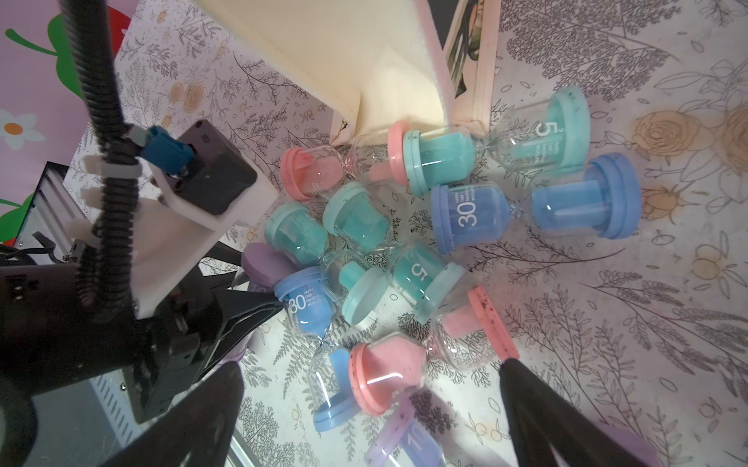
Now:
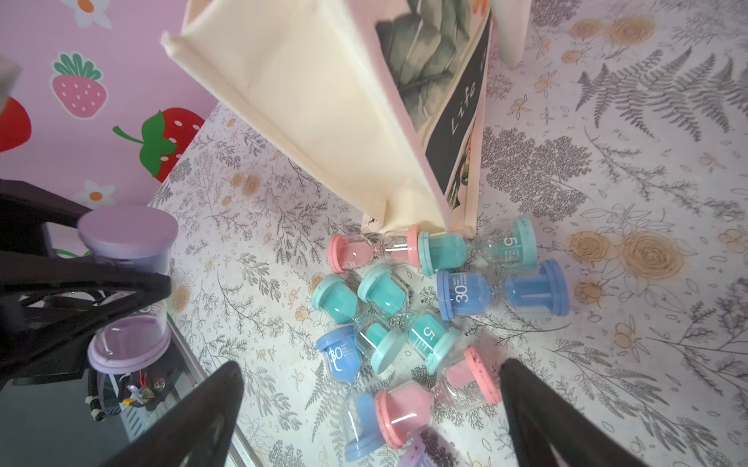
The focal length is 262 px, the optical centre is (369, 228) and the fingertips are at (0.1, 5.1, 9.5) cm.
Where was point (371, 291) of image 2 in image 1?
[342, 220]
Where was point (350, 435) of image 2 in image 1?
[320, 399]
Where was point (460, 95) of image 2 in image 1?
out of view
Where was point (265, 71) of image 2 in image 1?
out of view
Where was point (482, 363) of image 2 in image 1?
[494, 310]
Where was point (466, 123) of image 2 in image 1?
out of view
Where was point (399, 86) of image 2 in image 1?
out of view
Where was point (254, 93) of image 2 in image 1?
out of view
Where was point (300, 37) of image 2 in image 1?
out of view
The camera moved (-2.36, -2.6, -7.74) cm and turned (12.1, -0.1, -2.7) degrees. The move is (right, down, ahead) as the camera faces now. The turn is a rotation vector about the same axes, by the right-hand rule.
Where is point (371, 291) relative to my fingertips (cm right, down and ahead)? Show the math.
Same point in image 1: (342, 220)
Lens distortion: small
Without the rotation = (342, 220) rotated by (-12.1, 0.1, 2.7) degrees = (341, 275)
Disparity in x = 341 - 371 = -30 px
Pixels from centre = 341 - 369 = -28 px
Depth = (focal length * move right - pixels from centre * move ahead) / disparity = (262 * (-2.36) - (-28) * (-7.74)) / (-30) = (-618.32 - 216.72) / (-30) = -835.04 / (-30) = 27.8 cm
Right of the camera ≈ 0.2 cm
Down from the camera ≈ 6.2 cm
Offset = (right, down, depth) - fingertips = (0.2, 6.2, 27.8) - (0.1, 5.1, 9.5) = (0.1, 1.1, 18.3) cm
Between the fingers? no
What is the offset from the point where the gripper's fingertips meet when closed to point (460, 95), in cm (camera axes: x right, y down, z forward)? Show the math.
Same point in image 1: out of view, so can't triangulate
Estimated depth ≈ 19.2 cm
Right of the camera ≈ 6.7 cm
Down from the camera ≈ -9.1 cm
Offset = (right, down, depth) - fingertips = (6.7, -9.1, 19.2) - (0.1, 5.1, 9.5) = (6.6, -14.2, 9.7) cm
Between the fingers? no
